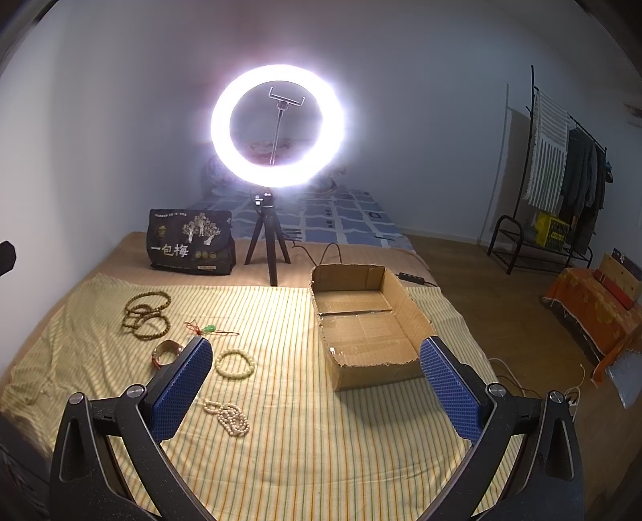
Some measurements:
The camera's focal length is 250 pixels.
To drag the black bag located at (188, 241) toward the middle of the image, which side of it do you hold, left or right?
right
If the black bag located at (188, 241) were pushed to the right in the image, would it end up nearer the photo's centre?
yes
